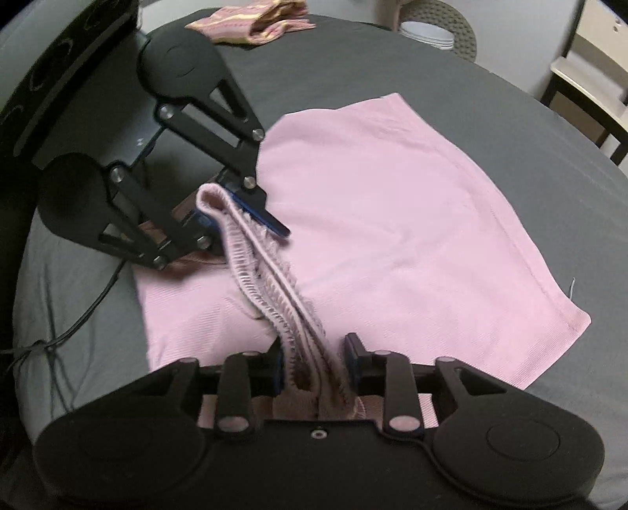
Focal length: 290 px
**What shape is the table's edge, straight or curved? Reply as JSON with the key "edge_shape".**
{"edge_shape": "curved"}

**What's the depth of the grey table @ x=510, y=117 in this frame?**
roughly 0.265 meters

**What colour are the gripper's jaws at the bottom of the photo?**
The jaws at the bottom are black.

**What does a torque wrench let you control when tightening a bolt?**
How much turning force is applied

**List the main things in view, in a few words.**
Two grippers, cloths, a table, a chair

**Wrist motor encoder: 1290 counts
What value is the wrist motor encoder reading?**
The wrist motor encoder reads 1290 counts.

